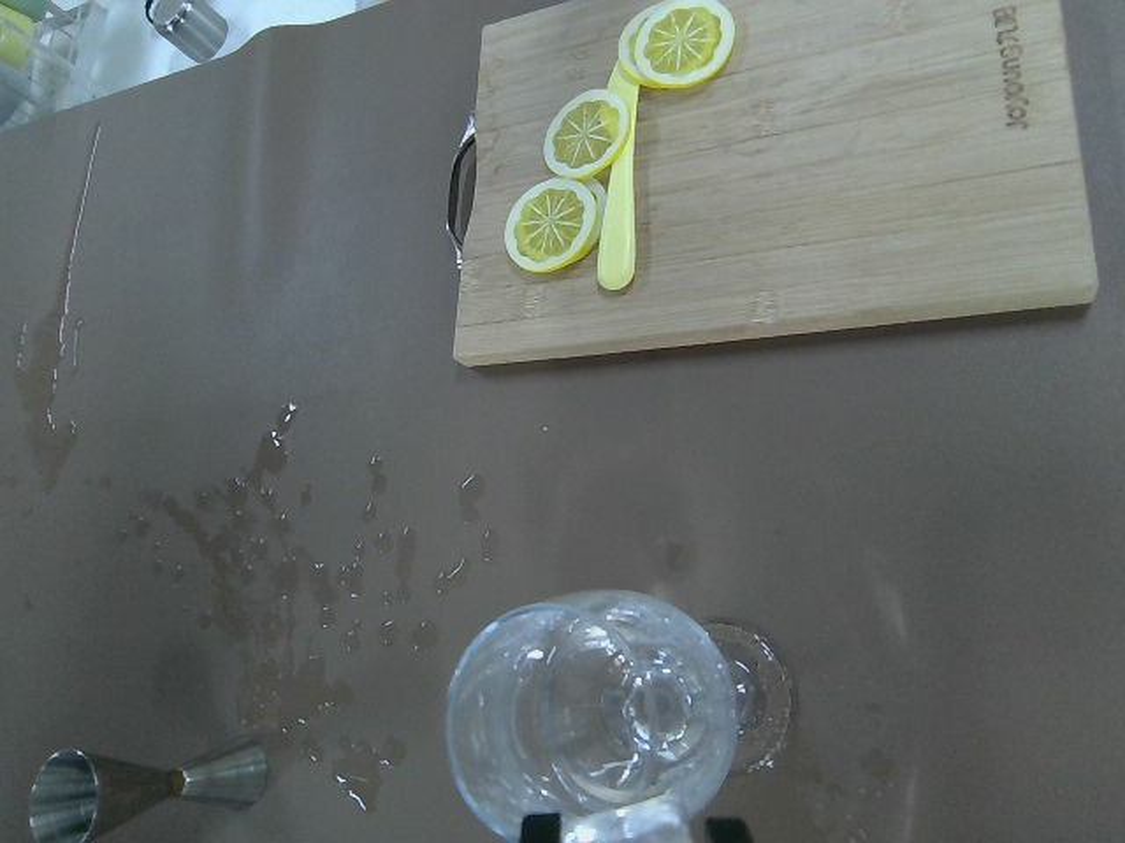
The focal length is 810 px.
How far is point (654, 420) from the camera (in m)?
0.439
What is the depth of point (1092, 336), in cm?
36.1
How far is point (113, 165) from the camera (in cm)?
71.9
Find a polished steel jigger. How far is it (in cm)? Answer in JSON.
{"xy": [83, 794], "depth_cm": 40.6}
